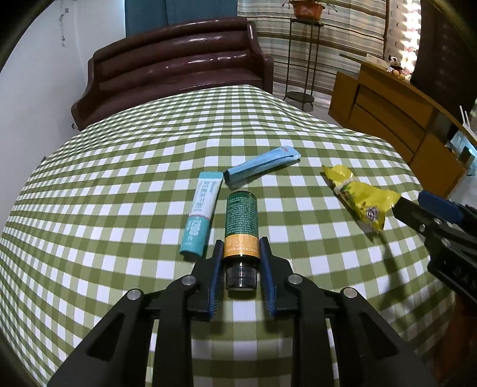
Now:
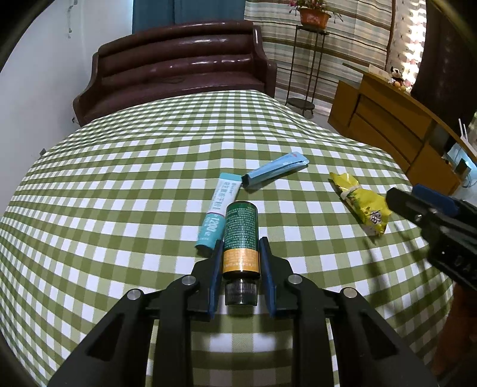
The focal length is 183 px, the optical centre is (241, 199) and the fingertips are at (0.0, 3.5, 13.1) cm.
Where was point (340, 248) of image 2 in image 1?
[333, 248]
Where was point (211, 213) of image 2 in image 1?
[192, 216]
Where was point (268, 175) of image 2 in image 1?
[252, 171]
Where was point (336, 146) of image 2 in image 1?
[331, 137]
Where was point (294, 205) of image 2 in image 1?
[282, 203]
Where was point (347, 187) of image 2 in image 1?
[341, 180]
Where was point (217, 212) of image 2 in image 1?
[199, 214]
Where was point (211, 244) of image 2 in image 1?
[195, 248]
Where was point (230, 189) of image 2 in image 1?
[210, 188]
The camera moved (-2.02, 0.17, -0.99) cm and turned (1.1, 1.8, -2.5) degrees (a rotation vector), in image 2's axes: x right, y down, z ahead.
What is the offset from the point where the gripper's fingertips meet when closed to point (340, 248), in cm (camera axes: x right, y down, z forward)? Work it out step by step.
Same point in image 1: (333, 248)
Lens distortion: too large to triangulate
Depth by eye ≈ 14.2 cm
Right of the camera ≈ 8.7 cm
Down from the camera ≈ 4.3 cm
From the fingertips = (right, down, depth) - fingertips = (8.7, 4.3, 14.2) - (0.0, 3.5, 13.1) = (8.7, 0.8, 1.1) cm
Is that point where the fingertips would close? no
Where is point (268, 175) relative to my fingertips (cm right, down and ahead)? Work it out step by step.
Same point in image 1: (252, 171)
Lens distortion: small
With the camera's turn undone = (252, 171) rotated by (-1.1, -1.8, 2.5) degrees = (247, 175)
Shift in x = 247 - 268 = -21 px
Pixels from centre = 247 - 241 = 6 px
Depth = (focal length × move right - pixels from centre × move ahead) / shift = (183 × (-2.02) - 6 × (-0.99)) / (-21) = (-369.66 - (-5.94)) / (-21) = -363.72 / (-21) = 17.3 cm
Right of the camera = (x - centre x) × depth / focal length = (268 - 241) × 17.3 / 183 = 2.6 cm
Down from the camera = (y - centre y) × depth / focal length = (175 - 199) × 17.3 / 183 = -2.3 cm
From the fingertips = (right, down, depth) - fingertips = (2.6, -2.3, 17.3) - (0.0, 3.5, 13.1) = (2.6, -5.8, 4.2) cm
Is that point where the fingertips would close? no
